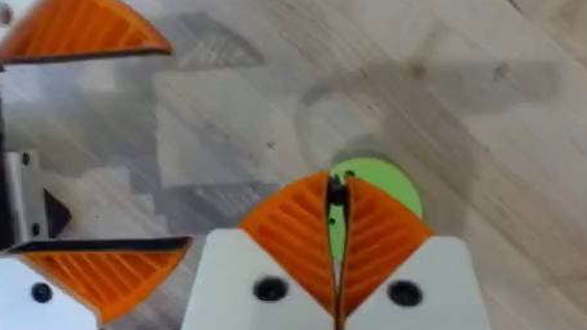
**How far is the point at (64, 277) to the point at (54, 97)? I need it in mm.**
230 millimetres.

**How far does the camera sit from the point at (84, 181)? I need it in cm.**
42.4 centimetres.

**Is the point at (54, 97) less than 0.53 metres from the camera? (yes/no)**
Yes.

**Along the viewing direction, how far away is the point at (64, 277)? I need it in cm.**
23.5 centimetres.

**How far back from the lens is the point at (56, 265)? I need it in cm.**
23.6 centimetres.

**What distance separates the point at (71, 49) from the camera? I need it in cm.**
22.2 centimetres.

